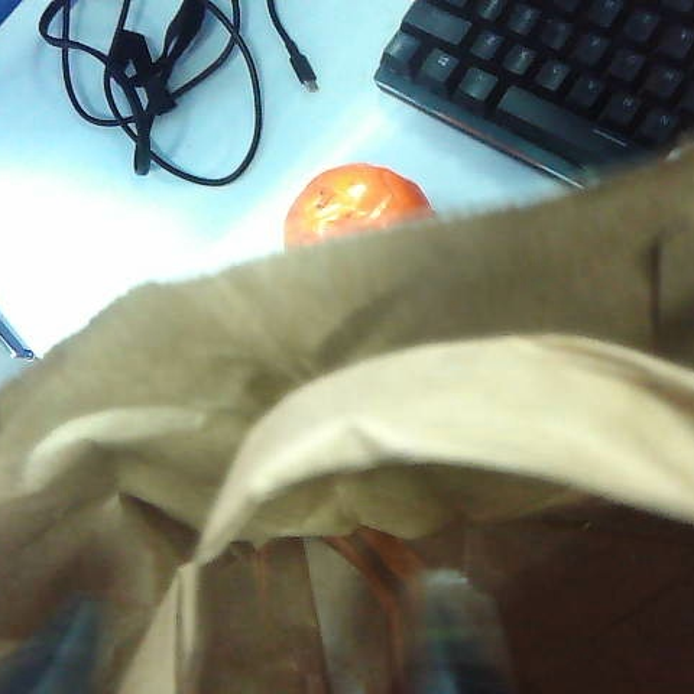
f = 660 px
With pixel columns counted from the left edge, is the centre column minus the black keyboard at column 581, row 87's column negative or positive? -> negative
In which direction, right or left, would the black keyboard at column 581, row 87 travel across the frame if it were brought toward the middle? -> left
